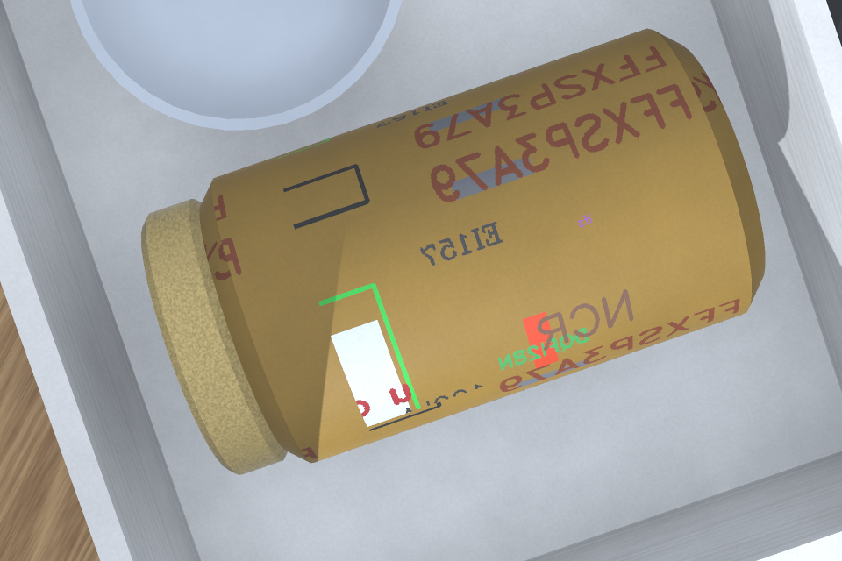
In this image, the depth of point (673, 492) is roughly 0.410m.
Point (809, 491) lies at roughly 0.381m from the camera.
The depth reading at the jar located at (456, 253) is 0.331m.
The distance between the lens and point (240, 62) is 0.399m.
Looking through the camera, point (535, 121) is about 0.338m away.
